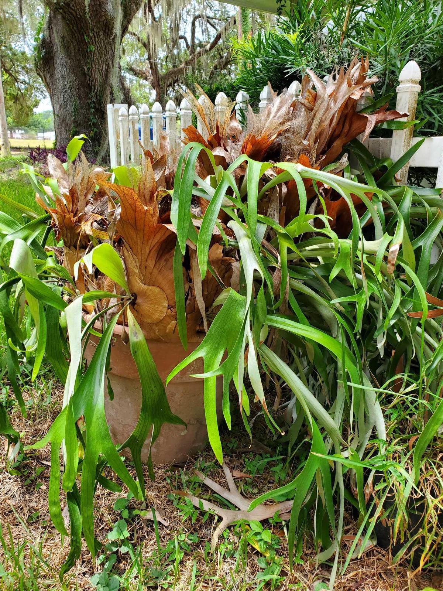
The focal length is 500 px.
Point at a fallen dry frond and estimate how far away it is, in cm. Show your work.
Position in the image: (235, 501)
Edge pixels: (175, 491), (288, 517)
Apparent size = sqrt((288 - 175)^2 + (517 - 491)^2) = 116 px
Real size: about 32.3 cm
Depth = focal length * real size / apparent size = 500 * 32.3 / 116 = 139.2 cm
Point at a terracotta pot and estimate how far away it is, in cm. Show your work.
Position in the image: (176, 396)
Edge pixels: (92, 336), (198, 451)
Apparent size = sqrt((198 - 92)^2 + (451 - 336)^2) = 156 px
Real size: about 46.5 cm
Depth = focal length * real size / apparent size = 500 * 46.5 / 156 = 149.0 cm
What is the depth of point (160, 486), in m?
1.481
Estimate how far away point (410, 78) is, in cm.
157.7
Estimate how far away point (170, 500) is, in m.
1.435
